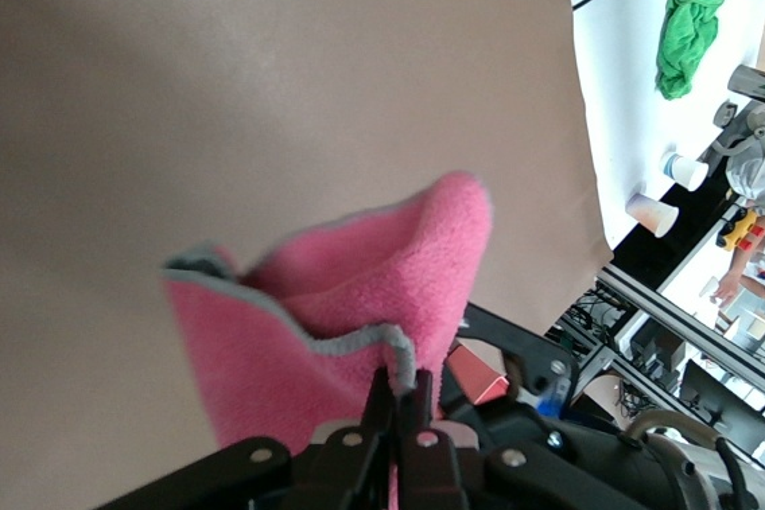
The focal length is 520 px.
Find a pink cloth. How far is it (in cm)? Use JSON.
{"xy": [399, 264], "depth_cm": 15.4}
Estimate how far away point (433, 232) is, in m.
0.16
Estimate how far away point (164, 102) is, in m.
0.42
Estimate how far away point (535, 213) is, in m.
0.91
